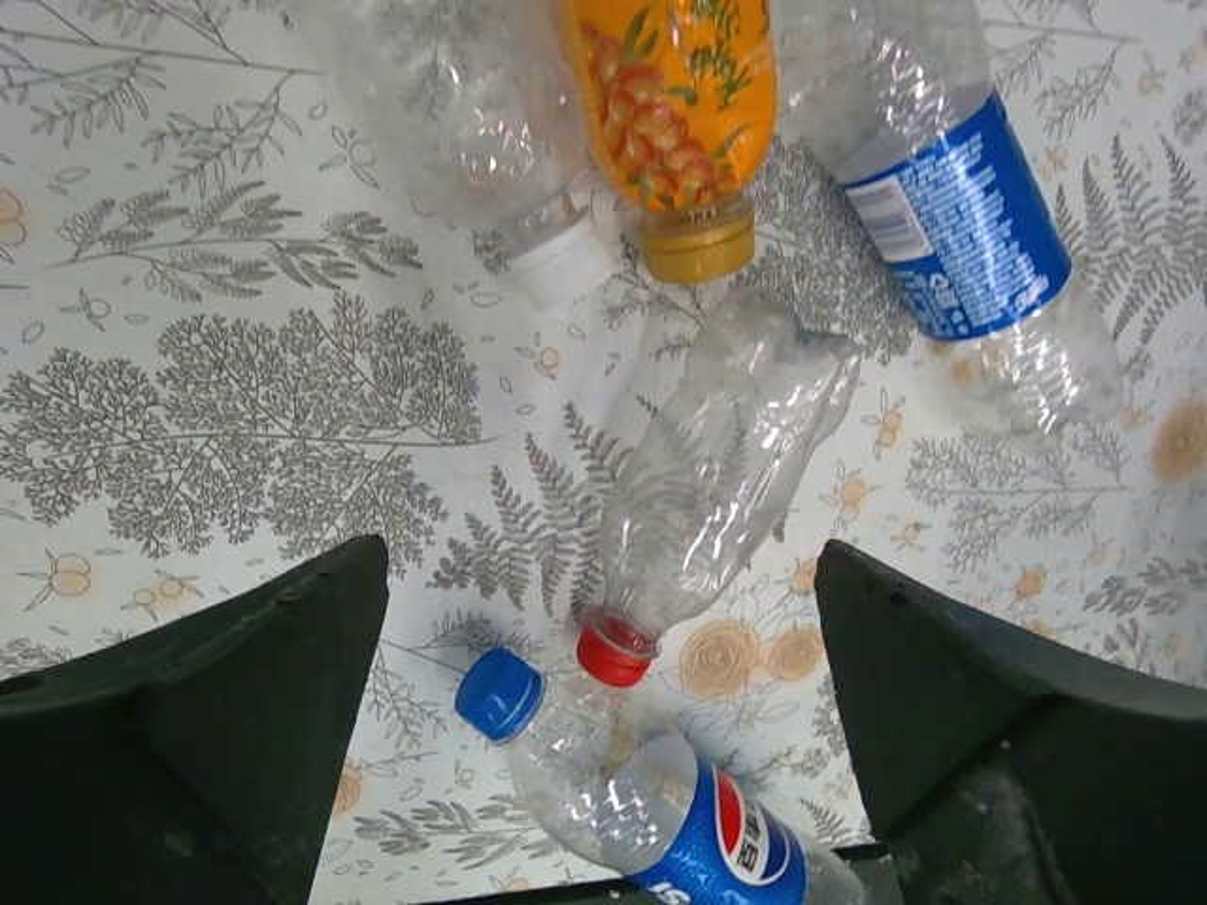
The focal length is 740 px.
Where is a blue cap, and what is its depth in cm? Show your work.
Position in the image: (500, 689)
Edges: (475, 726), (523, 661)
Apparent span = sqrt((523 - 475)^2 + (726 - 661)^2) = 81 px
Actual span ≈ 2.9 cm
Distance = focal length * actual span / apparent span = 740 * 2.9 / 81 = 26.5 cm
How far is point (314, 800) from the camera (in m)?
0.115
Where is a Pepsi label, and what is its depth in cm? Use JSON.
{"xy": [736, 856], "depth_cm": 29.5}
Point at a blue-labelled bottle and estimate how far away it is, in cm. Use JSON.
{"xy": [891, 98], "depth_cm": 25.8}
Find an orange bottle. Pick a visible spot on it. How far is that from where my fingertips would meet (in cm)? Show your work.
Where the fingertips would meet: at (596, 555), depth ≈ 14.9 cm
Orange bottle: at (676, 74), depth ≈ 20.8 cm
Forward = object depth - fingertip depth = 20.8 - 14.9 = 5.9 cm
Right of the fingertips ≈ 2.2 cm
Down from the fingertips ≈ -12.9 cm
Straight-line distance = sqrt(forward^2 + right^2 + down^2) = sqrt(5.9^2 + 2.2^2 + (-12.9)^2) = 14.4 cm
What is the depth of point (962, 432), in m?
0.350
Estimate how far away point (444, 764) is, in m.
0.306
